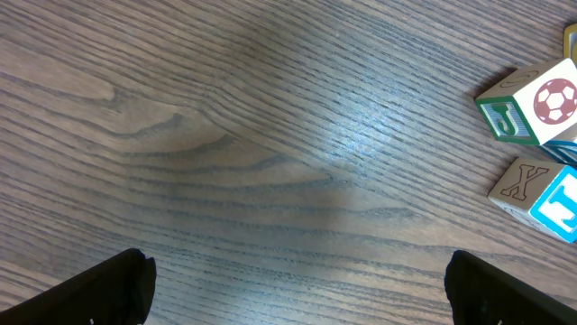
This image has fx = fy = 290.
- How far are the fingers' ends from the cube at <527, 106>, in cm?
- ~13.5 centimetres.
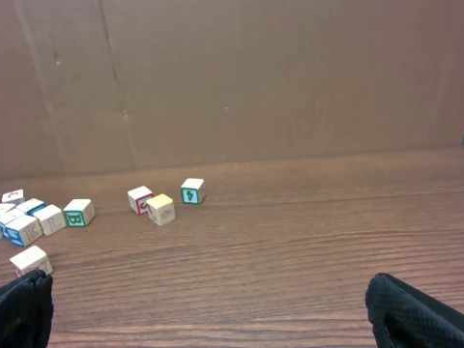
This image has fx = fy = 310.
- How far are the fingers' ends from the green-edged cube at <193, 187>, in cm?
- ~39.7 centimetres.
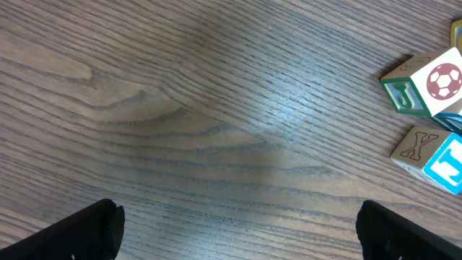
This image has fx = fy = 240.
- How far are the fingers' ends from the cube at <422, 85>, in cm?
- ~13.5 centimetres.
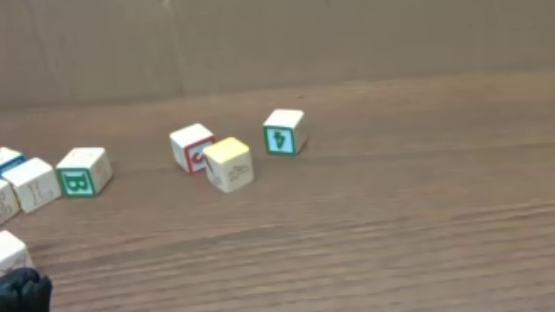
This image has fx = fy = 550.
- How far are the fingers' ends from the pale cube at <230, 170>, in cm?
- ~36.7 centimetres.
